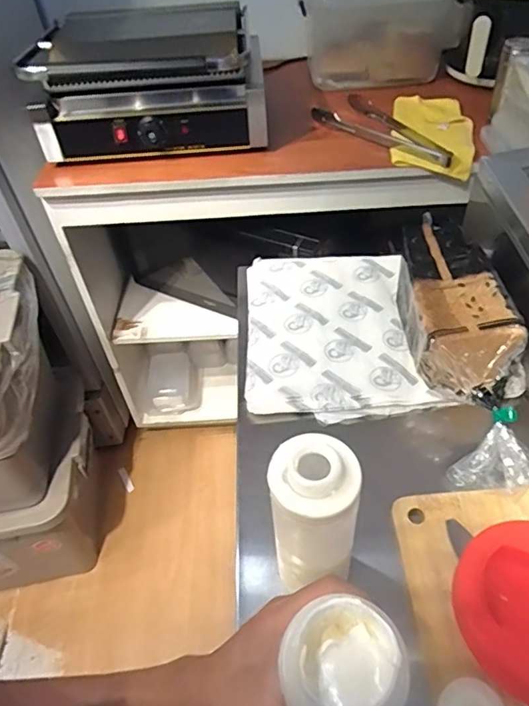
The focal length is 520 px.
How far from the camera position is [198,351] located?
1.651 m

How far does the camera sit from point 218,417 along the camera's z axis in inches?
64.47

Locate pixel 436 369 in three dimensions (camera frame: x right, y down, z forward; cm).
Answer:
(21.2, 2.0, 64.1)

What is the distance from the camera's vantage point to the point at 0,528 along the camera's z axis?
1119mm

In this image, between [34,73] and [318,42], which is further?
[318,42]

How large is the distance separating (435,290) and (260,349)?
255mm

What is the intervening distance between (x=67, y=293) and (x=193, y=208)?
1.375ft

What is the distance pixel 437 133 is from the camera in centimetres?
103.0

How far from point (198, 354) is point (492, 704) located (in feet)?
4.338

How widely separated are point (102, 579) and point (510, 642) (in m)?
1.223

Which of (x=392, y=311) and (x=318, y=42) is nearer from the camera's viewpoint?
(x=392, y=311)

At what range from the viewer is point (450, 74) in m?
1.218

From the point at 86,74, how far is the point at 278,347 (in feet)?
1.879

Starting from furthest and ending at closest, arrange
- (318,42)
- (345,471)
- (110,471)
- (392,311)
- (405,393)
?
(110,471)
(318,42)
(392,311)
(405,393)
(345,471)

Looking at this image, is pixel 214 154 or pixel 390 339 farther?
pixel 214 154

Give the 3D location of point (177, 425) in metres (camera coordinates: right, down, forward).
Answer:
(-0.273, 0.228, 1.655)

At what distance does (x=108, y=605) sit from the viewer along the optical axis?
1.392 metres

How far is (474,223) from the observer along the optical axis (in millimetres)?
800

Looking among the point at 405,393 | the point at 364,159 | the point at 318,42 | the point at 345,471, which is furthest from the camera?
the point at 318,42

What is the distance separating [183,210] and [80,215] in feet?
0.678

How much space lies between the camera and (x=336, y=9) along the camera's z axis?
1.147 m

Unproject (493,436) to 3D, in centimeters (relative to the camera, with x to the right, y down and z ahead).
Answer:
(25.5, 9.3, 57.6)

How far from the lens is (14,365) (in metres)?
0.957
